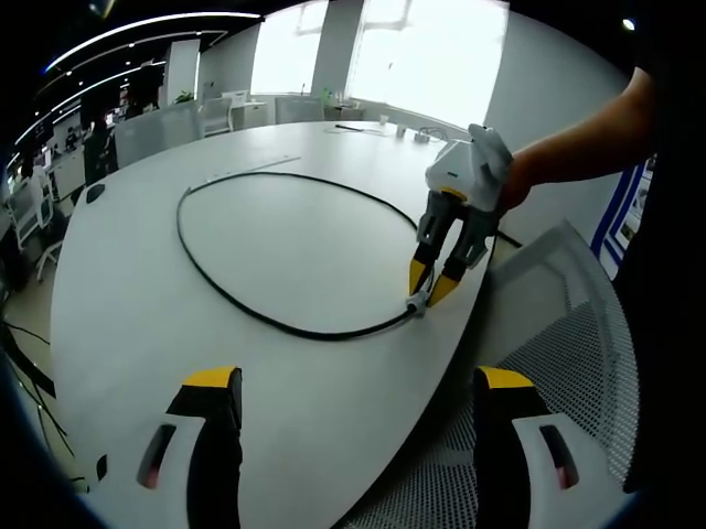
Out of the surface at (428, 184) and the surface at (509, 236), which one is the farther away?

The surface at (509, 236)

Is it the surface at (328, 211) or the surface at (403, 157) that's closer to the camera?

The surface at (328, 211)

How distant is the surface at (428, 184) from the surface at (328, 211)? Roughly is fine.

0.25 metres

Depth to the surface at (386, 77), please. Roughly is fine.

2.15 metres

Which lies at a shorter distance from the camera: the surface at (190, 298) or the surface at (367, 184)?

The surface at (190, 298)

